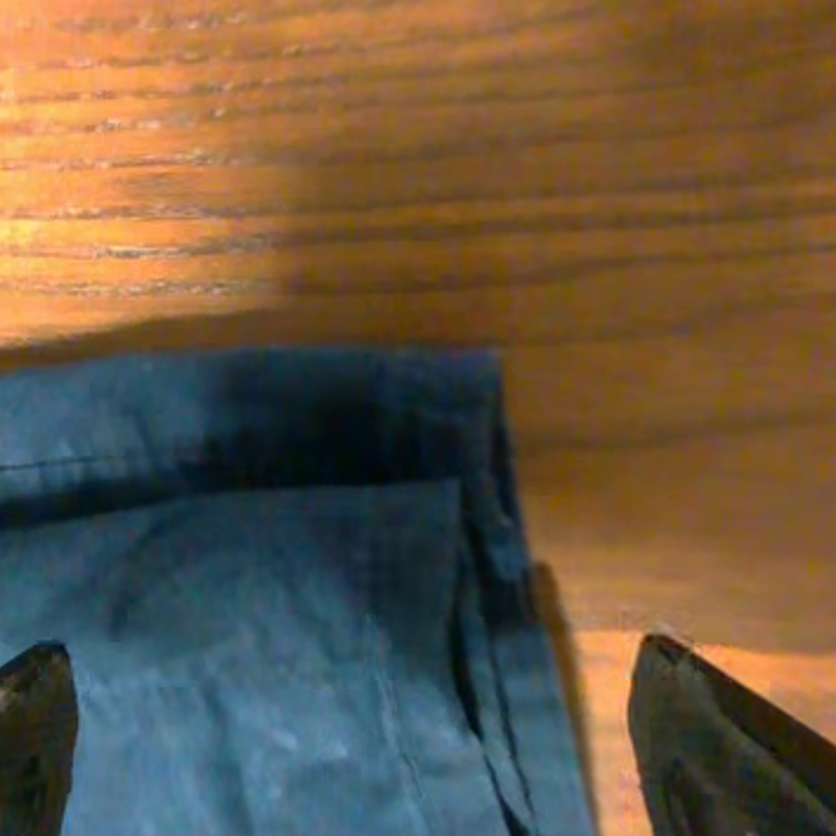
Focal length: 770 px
Please state the horizontal and vertical adjustment that aligns the gripper's axis with the navy cloth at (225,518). Report lengths in m.
0.020 meters to the left and 0.004 meters up.

Along the direction of approach, how far does the navy cloth lie ahead of the tips? Report lengths in m.
That'd be 0.036 meters.

